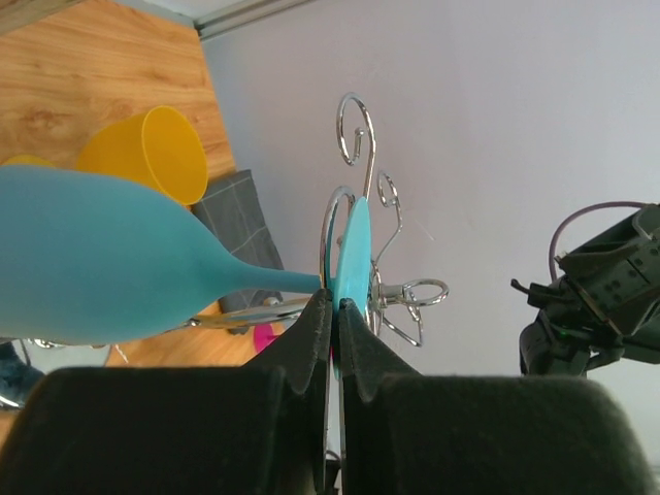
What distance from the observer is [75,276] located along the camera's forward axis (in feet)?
0.48

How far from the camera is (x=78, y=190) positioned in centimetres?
16.1

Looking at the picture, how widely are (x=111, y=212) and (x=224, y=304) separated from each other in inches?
19.64

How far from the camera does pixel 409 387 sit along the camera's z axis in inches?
1.32

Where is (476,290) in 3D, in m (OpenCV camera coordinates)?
(0.269, 0.075, 0.770)

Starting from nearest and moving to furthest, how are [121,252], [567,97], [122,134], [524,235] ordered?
[121,252] < [122,134] < [567,97] < [524,235]

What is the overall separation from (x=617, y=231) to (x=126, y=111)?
0.56 m

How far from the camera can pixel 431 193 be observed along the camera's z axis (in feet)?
2.41

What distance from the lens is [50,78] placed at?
417 millimetres

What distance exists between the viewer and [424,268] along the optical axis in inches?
30.81

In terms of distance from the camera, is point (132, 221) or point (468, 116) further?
point (468, 116)

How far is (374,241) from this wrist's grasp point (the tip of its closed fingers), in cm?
64.6

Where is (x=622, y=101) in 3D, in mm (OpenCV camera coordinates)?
(445, -233, 619)

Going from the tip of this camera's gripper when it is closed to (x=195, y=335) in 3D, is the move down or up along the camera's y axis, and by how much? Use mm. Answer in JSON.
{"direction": "down", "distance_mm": 103}

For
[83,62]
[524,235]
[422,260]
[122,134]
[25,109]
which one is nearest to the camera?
[122,134]

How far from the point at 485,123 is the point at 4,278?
690 millimetres

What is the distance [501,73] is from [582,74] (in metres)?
0.12

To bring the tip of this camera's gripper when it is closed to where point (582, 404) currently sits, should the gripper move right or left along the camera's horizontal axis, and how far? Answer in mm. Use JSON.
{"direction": "right", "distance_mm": 21}

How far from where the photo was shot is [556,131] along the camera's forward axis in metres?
0.66

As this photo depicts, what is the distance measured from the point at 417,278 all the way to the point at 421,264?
31 millimetres

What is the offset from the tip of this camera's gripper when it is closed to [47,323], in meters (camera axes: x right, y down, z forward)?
(-0.108, 0.009, 0.001)

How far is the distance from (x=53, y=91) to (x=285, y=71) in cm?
41.0

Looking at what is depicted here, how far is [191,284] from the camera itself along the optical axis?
163 mm

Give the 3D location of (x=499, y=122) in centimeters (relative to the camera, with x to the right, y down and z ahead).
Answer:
(27.4, -21.7, 67.2)

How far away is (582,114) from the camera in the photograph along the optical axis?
2.093 ft

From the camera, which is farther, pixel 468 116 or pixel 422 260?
pixel 422 260

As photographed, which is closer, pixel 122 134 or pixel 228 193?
pixel 122 134
